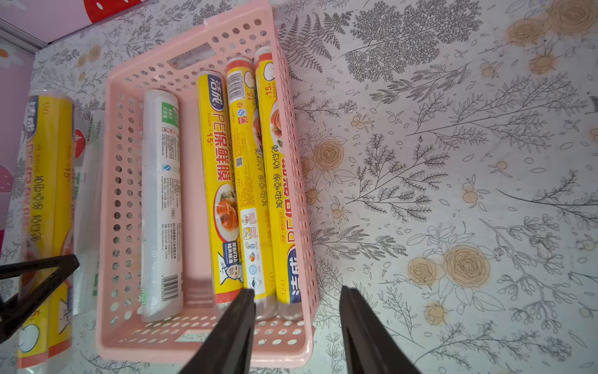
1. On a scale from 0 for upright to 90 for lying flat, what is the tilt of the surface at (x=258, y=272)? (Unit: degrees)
66
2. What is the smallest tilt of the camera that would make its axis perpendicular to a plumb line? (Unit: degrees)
72
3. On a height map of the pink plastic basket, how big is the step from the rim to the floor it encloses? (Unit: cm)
8.4
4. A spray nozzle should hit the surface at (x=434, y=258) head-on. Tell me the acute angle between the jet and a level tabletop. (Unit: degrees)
90
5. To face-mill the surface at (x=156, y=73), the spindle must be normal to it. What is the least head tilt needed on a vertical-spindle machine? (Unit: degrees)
78
